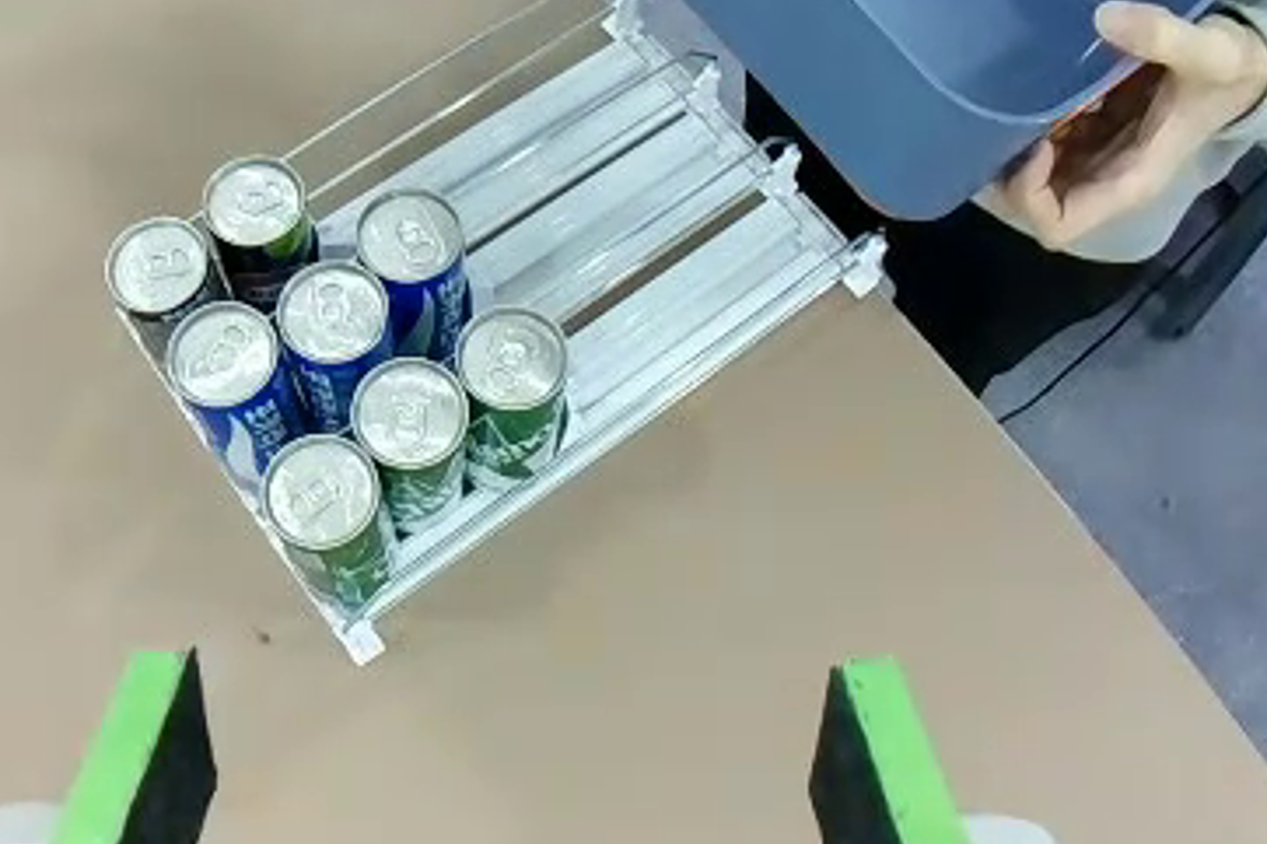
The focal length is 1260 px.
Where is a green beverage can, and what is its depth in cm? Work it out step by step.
Pixel: (512, 365)
Edges: (470, 399), (565, 399)
Size in pixels = 565 - 470 = 95 px
True size ≈ 4.2 cm
Distance from the camera = focal length · true size / size in pixels = 1260 · 4.2 / 95 = 55.7 cm
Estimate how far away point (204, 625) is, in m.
0.66
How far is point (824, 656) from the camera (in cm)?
65.2
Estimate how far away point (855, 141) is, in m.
0.51
